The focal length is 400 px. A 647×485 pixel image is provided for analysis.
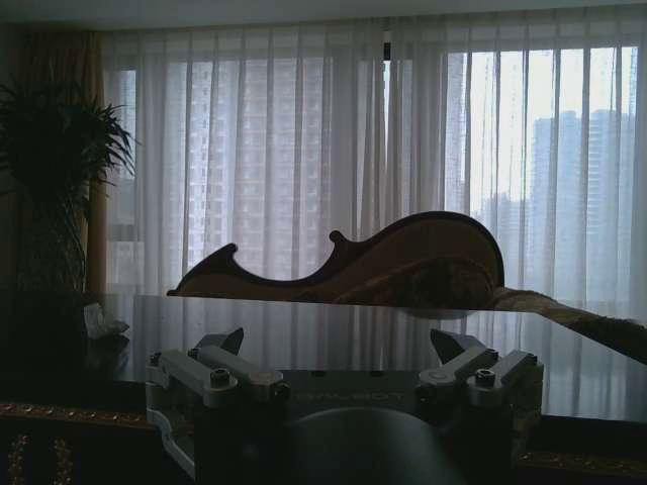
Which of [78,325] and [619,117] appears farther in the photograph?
[619,117]

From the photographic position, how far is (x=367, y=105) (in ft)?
8.336

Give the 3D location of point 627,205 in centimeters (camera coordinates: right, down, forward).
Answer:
(183.5, -23.2, 233.5)

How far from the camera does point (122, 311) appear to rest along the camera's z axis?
624 mm

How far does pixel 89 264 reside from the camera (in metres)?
2.662

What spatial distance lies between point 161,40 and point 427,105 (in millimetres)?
1865

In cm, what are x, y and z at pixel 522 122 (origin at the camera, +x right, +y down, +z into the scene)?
(125.0, -75.3, 242.2)

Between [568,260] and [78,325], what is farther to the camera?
[568,260]

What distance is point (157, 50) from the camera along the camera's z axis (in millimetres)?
2712

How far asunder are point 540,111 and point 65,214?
280.0 centimetres

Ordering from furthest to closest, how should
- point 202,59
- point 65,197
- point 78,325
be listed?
point 202,59, point 65,197, point 78,325

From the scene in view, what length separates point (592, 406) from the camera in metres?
0.318

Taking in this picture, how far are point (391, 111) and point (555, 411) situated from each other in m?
2.448

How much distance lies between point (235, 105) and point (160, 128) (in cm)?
55.6

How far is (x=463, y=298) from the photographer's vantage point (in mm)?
1596

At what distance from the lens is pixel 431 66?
250.3 centimetres

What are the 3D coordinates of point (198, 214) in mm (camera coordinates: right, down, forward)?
(-820, -203, 2674)

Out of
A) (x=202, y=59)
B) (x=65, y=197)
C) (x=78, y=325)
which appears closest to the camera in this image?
(x=78, y=325)

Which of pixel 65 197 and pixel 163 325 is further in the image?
pixel 65 197

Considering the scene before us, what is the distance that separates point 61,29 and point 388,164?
2.350 m

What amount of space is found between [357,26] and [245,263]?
1702 mm

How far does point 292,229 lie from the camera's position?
259.8cm

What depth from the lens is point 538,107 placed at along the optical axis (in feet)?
7.897
